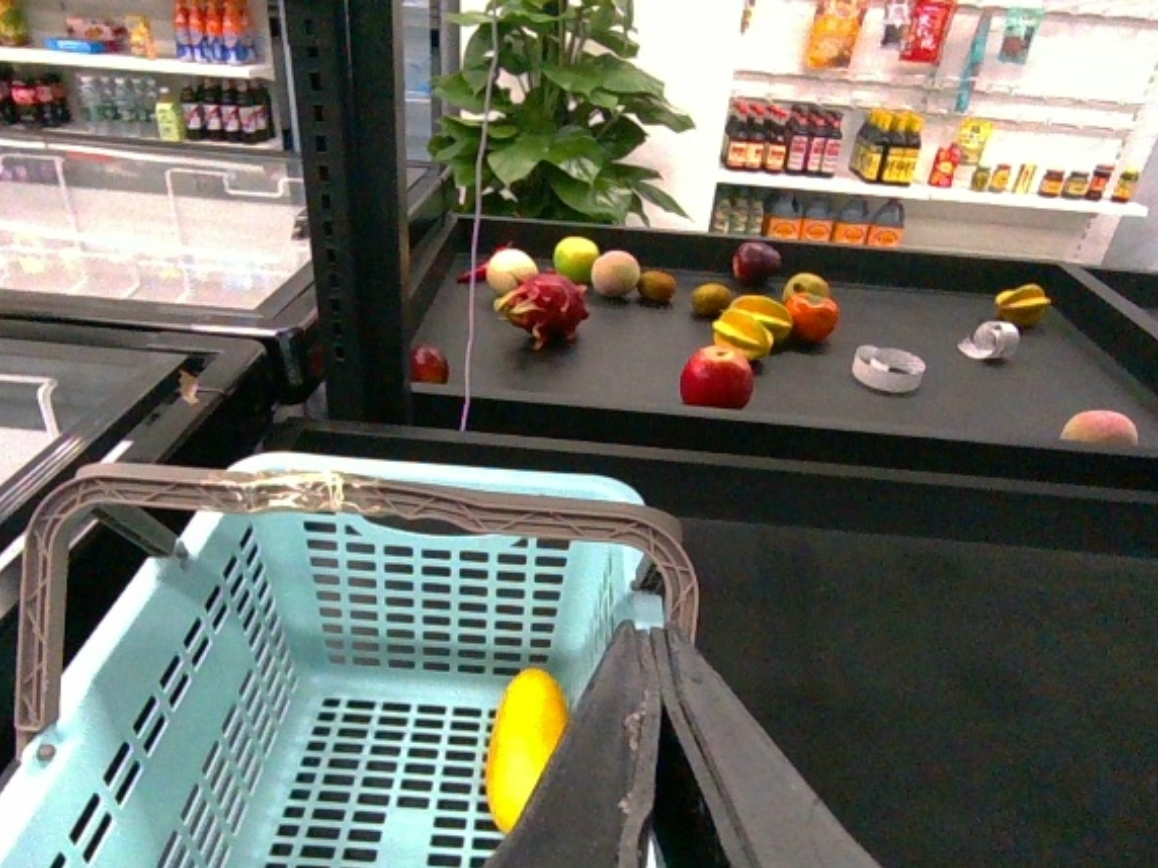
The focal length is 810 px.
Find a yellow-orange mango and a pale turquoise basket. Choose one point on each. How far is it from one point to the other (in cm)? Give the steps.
Yellow-orange mango: pixel (525, 747), depth ≈ 53.4 cm
Pale turquoise basket: pixel (160, 731), depth ≈ 43.1 cm
Gap in the image plane ≈ 19.5 cm
Depth gap = 53.4 - 43.1 = 10.3 cm
Straight-line distance = sqrt(gap in the image plane^2 + depth gap^2) = sqrt(19.5^2 + 10.3^2) = 22.1 cm
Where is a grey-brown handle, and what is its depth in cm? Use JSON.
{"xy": [351, 500], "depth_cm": 33.0}
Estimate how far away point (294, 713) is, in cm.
60.9
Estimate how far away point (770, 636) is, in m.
0.728
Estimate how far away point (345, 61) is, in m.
0.687
